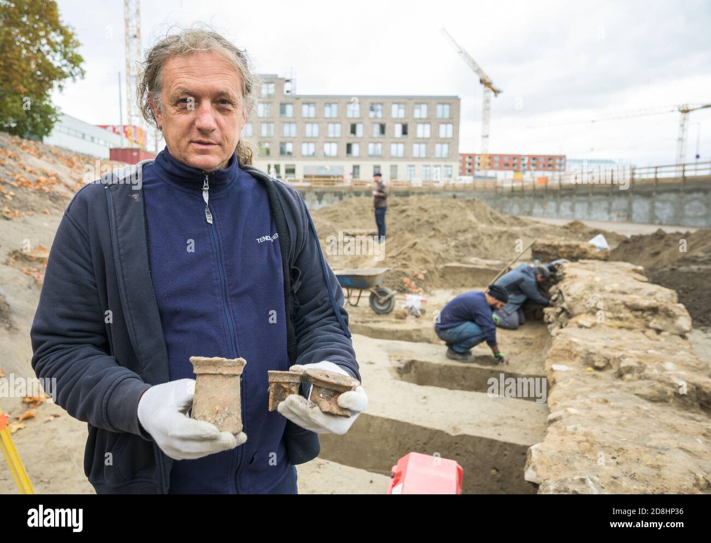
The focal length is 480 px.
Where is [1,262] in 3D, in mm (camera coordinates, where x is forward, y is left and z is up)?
(6660, 4944, 130)

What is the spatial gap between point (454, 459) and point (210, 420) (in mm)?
3641

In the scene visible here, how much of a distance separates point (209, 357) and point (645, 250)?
1448 centimetres

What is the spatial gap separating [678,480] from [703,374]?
1.73 m

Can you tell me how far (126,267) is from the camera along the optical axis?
1254 millimetres

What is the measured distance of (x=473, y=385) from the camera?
251 inches

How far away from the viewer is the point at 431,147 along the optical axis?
44.3 metres

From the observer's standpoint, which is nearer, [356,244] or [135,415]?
[135,415]

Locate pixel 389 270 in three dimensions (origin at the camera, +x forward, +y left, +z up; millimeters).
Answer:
(11422, -820, 26)

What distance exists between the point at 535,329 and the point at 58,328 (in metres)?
8.42

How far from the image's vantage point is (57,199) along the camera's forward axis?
9.73 metres

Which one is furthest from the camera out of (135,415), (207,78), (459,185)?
(459,185)

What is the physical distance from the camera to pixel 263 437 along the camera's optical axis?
4.77 feet

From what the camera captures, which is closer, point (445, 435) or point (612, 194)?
point (445, 435)

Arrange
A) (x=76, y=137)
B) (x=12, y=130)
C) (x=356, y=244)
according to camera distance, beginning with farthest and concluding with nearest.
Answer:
(x=76, y=137)
(x=12, y=130)
(x=356, y=244)

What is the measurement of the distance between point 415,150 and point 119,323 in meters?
44.9

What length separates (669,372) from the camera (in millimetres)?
3625

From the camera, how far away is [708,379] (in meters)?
3.41

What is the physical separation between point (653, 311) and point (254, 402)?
17.0 feet

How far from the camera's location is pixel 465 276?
1245 cm

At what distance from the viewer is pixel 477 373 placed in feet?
20.8

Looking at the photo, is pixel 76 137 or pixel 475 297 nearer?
pixel 475 297

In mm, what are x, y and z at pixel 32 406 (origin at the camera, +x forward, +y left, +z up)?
(4621, 3134, -1311)
